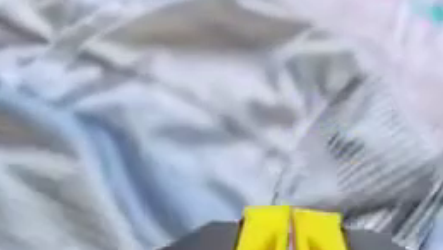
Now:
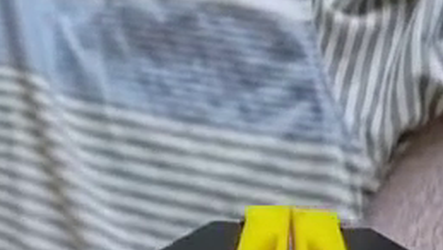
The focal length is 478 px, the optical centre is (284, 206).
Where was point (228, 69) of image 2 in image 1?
out of view
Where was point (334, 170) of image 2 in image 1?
out of view
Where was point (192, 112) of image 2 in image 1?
out of view
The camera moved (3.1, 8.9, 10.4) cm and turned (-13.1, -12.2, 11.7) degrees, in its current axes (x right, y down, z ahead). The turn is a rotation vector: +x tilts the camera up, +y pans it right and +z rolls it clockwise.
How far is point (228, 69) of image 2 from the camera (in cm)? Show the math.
Match in image 1: out of view, so can't triangulate
Estimated depth ≈ 22.7 cm
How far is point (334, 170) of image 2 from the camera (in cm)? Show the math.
Match in image 1: out of view, so can't triangulate
Estimated depth ≈ 22.1 cm
